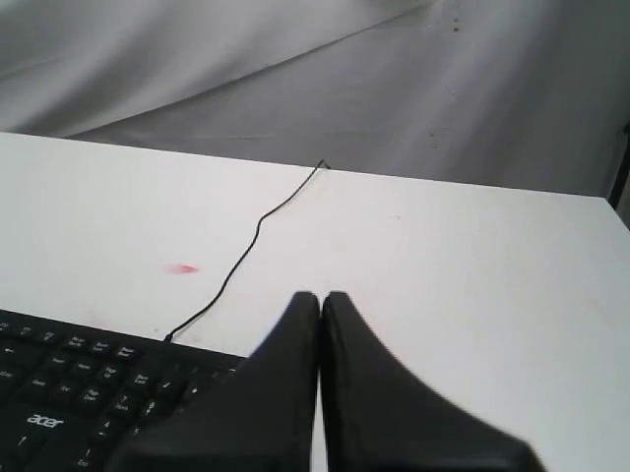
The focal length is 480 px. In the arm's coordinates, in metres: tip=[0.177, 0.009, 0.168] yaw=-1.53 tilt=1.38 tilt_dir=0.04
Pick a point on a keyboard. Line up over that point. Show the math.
Keyboard: at (89, 389)
Going straight down, the gripper lands: below the picture
Offset right in the picture ≈ -0.135 m
Offset up in the picture ≈ 0.120 m
Picture right, in the arm's axes = (cos(yaw), sin(yaw)) = (cos(-1.53), sin(-1.53)) = (0.041, -0.999)
Picture up, in the arm's axes = (-sin(yaw), cos(yaw)) = (0.999, 0.041)
Move = offset right × picture right + offset up × picture up = -0.135 × (0.041, -0.999) + 0.120 × (0.999, 0.041) = (0.114, 0.140) m
Target = tip + move = (0.177, 0.009) + (0.114, 0.140) = (0.291, 0.149) m
Length of the move = √(0.114² + 0.140²) = 0.181 m
Lined up to begin with (within 0.02 m)? 0.181 ≥ 0.02, so no
